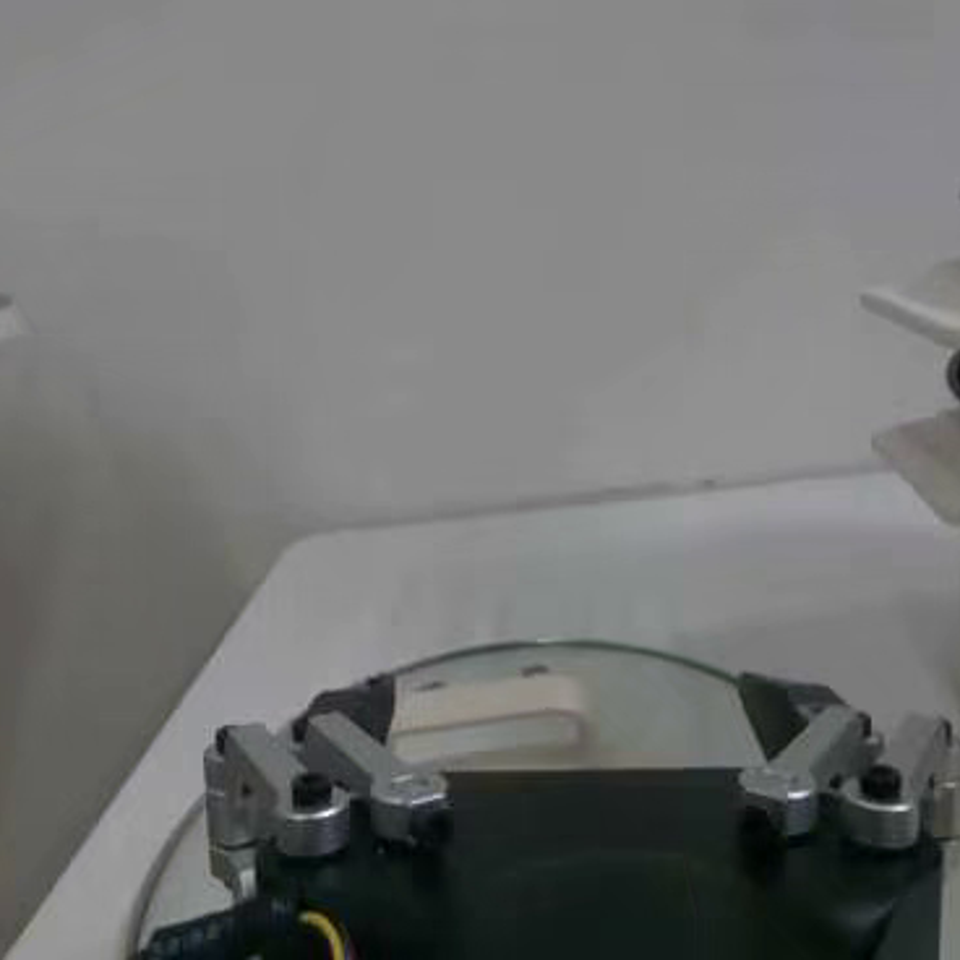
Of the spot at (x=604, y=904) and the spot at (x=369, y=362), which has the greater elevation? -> The spot at (x=604, y=904)
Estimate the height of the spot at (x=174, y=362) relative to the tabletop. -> 0.148 m
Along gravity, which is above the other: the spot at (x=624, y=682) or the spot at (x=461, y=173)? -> The spot at (x=461, y=173)
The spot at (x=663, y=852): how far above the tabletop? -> 0.158 m
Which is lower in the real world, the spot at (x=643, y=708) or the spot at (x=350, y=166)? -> The spot at (x=643, y=708)
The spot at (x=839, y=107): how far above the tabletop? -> 0.258 m
